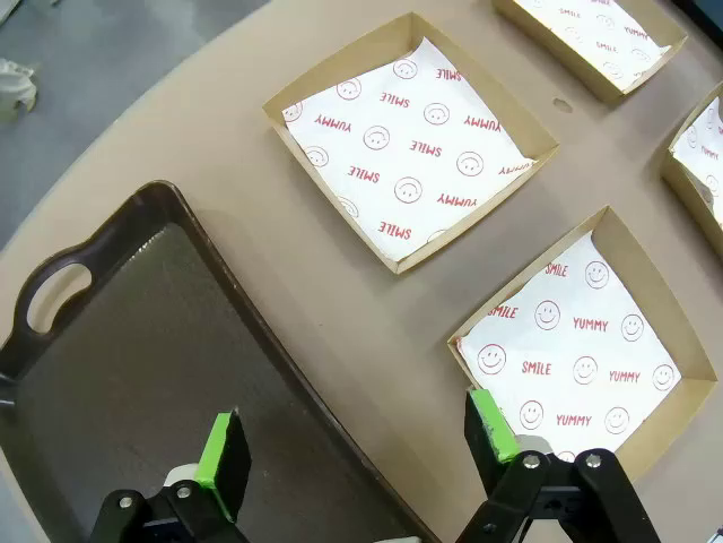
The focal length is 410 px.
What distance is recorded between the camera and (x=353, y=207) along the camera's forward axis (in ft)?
0.85

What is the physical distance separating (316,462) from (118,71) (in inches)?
54.12

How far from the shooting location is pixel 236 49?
296 millimetres

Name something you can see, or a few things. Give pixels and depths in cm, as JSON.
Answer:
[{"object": "box", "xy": [583, 341], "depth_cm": 23.2}]

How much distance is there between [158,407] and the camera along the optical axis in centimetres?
24.9

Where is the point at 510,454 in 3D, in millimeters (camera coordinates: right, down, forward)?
(43, 48, 100)

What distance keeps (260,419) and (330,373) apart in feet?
0.17

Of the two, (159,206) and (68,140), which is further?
(68,140)

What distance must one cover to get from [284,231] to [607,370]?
0.760 feet

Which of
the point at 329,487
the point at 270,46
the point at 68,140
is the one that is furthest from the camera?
the point at 68,140

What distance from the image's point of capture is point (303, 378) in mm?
224

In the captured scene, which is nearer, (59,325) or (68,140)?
(59,325)

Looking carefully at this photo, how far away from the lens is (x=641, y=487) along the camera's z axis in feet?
0.69

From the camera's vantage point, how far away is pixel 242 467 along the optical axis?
0.12m

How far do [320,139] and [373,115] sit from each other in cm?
4.0

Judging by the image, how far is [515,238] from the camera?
248 mm

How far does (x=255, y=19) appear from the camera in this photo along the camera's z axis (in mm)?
300

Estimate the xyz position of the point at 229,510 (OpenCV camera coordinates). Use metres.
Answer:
(-0.034, 0.064, 0.097)
